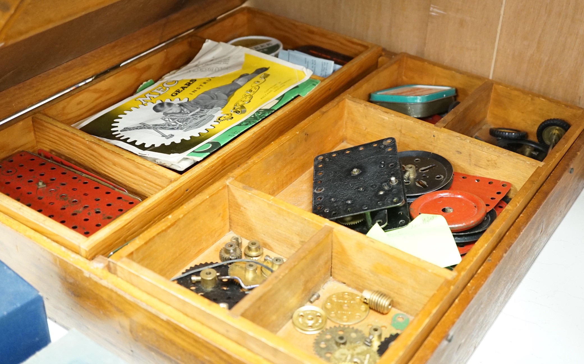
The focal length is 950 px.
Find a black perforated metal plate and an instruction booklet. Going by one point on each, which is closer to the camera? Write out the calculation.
Black perforated metal plate: pixel (358, 180), depth ≈ 95.1 cm
Instruction booklet: pixel (196, 103), depth ≈ 107.0 cm
Comparison: 95.1 < 107.0
Closer to the camera: black perforated metal plate
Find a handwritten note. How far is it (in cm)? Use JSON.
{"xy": [423, 239], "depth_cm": 90.1}
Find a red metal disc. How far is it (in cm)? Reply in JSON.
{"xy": [451, 208], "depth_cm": 94.3}
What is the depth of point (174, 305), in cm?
80.2
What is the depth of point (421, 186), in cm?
98.0
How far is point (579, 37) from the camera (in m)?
1.045
